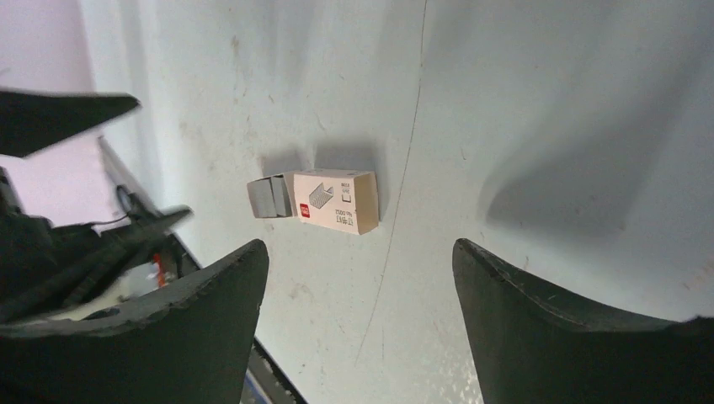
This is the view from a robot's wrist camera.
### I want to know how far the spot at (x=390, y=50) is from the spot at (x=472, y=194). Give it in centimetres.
7.6 centimetres.

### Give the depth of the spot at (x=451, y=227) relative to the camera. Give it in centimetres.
16.5 centimetres.

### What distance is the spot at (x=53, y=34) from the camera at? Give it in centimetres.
59.5 centimetres.

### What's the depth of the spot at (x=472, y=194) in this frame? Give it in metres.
0.154 metres.

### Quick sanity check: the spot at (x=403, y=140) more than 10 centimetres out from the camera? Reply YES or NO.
YES.

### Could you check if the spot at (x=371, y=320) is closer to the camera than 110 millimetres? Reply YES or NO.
NO.

